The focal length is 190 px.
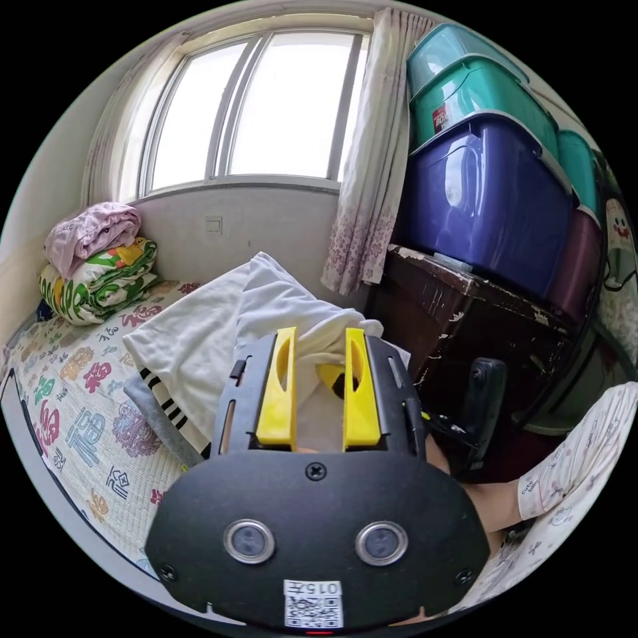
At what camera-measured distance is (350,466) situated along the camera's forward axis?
0.157 feet

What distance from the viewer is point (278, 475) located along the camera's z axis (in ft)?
0.15

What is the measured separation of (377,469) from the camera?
0.05 metres
